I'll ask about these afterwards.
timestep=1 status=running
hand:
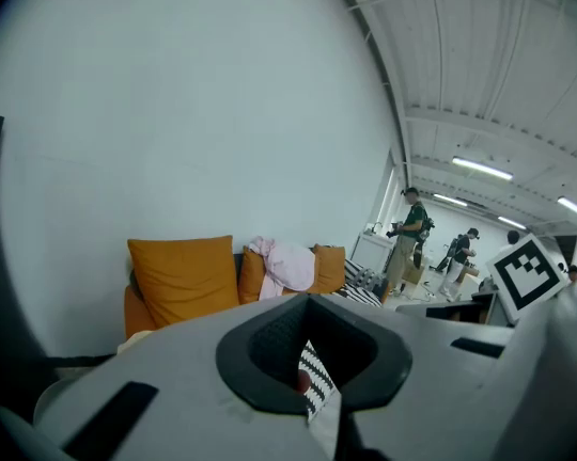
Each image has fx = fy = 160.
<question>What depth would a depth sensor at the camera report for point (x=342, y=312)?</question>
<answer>8.1 cm.</answer>
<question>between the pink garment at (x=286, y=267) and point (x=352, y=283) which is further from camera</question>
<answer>Point (x=352, y=283).</answer>
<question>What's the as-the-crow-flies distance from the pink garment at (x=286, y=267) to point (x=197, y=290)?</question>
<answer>37.5 cm.</answer>
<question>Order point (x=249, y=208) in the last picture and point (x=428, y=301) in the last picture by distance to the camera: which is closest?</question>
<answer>Point (x=249, y=208) in the last picture.</answer>
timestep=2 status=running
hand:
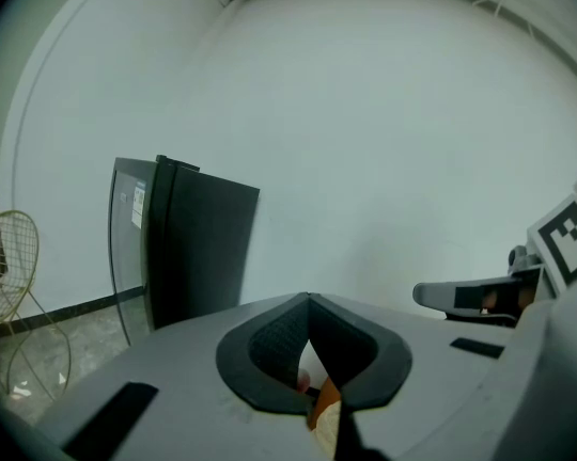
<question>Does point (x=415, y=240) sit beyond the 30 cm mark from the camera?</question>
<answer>Yes.</answer>
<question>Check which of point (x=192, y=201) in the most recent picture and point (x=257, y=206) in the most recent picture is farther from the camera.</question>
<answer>Point (x=257, y=206) in the most recent picture.</answer>
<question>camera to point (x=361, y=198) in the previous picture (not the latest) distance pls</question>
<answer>182.4 cm.</answer>
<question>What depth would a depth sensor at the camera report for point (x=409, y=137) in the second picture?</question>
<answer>42.5 cm.</answer>
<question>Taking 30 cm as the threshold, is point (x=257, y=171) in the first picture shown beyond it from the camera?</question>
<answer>Yes.</answer>
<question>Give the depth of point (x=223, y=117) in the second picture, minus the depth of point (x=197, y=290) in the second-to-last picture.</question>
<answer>16.5 cm.</answer>
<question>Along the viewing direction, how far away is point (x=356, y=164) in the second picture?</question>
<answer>49.9 cm.</answer>
